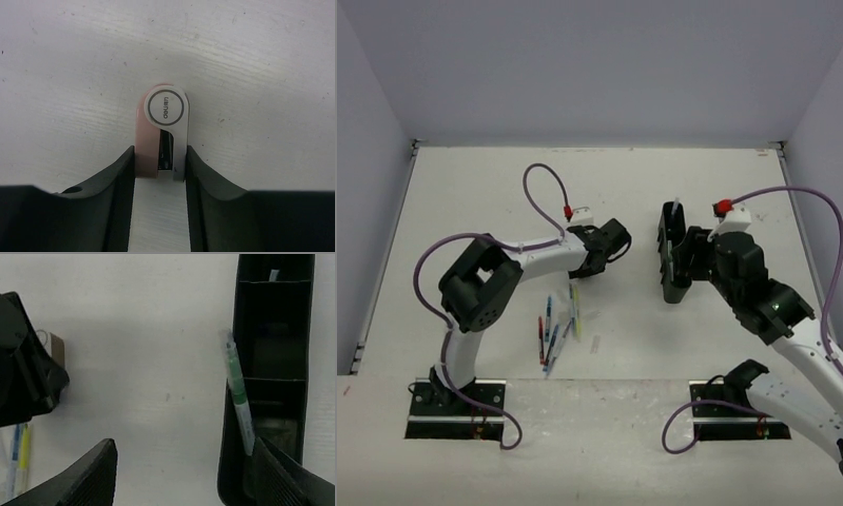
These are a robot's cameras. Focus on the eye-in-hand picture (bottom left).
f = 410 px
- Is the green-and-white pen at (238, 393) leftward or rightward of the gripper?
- For the green-and-white pen at (238, 393), it's right.
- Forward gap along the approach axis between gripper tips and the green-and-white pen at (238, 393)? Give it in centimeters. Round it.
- Looks like 9 centimeters.
